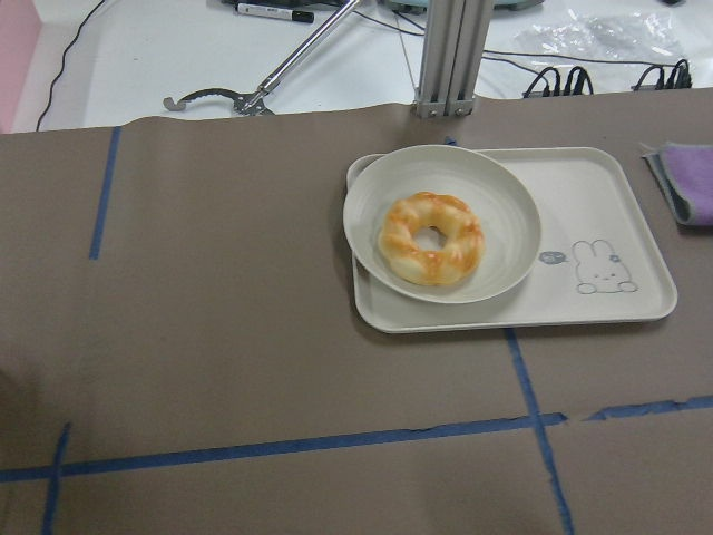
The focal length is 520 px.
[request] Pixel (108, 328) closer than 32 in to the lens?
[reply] Yes
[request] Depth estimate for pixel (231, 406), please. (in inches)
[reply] Around 17.5 in
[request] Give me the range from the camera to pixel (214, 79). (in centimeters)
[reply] Around 83.2 cm
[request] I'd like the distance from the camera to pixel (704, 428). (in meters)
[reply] Around 0.437 m
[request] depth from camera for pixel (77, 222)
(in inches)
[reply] Around 21.7 in
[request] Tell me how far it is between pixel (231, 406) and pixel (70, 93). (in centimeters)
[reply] Around 64.0 cm
